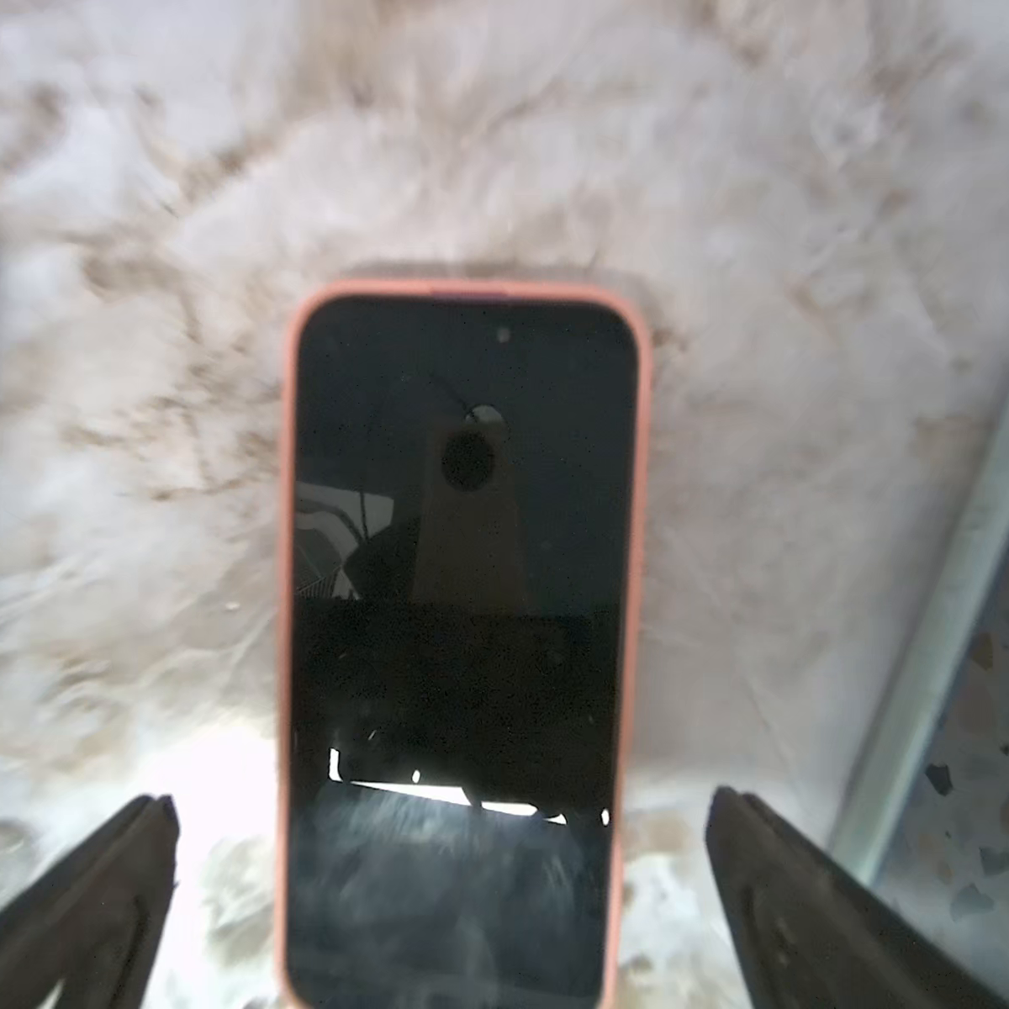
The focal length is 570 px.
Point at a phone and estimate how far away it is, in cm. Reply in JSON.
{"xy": [469, 397], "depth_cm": 11.4}
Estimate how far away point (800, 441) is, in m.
0.12
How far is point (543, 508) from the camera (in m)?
0.12
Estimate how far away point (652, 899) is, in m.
0.13
